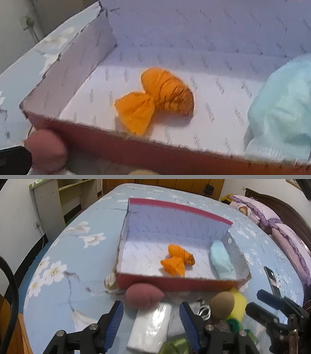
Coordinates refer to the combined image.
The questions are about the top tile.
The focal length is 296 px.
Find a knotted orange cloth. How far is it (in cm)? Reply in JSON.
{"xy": [158, 100], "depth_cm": 25.3}
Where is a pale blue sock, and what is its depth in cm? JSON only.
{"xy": [290, 105], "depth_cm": 21.7}
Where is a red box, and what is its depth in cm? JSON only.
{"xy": [199, 160], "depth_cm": 18.8}
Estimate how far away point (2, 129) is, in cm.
28.7
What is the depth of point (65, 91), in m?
0.296
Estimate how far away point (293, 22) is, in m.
0.265
